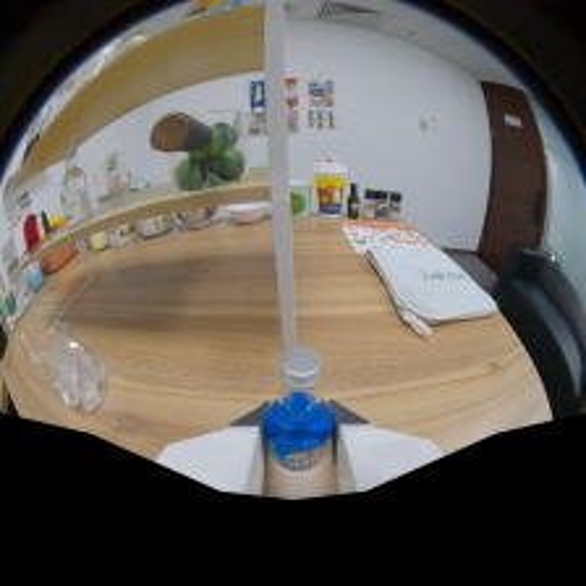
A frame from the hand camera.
> What distance is the two-tier wooden shelf at (158, 202) from the camera at?
About 12.9 cm.
> What distance is the long pale rod at (281, 171) from the camera at?
About 11.9 cm.
> Range to the spot at (307, 105)?
About 136.5 cm.
> camera to the white cloth at (432, 281) distance pls
About 29.3 cm.
